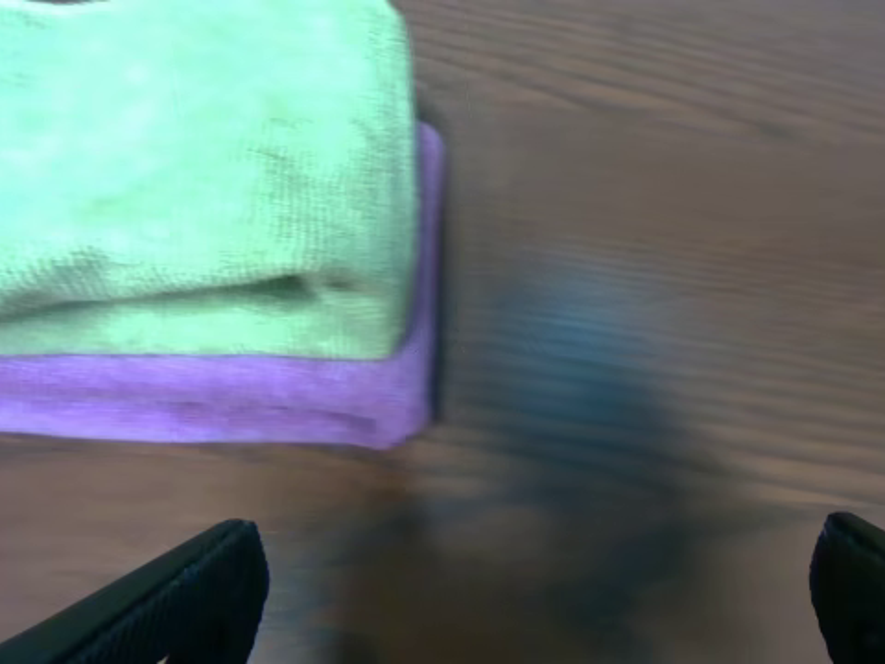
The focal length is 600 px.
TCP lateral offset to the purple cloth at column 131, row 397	left: 108mm
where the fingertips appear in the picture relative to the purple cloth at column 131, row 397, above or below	below
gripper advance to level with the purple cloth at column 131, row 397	68mm
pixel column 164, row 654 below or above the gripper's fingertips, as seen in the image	below
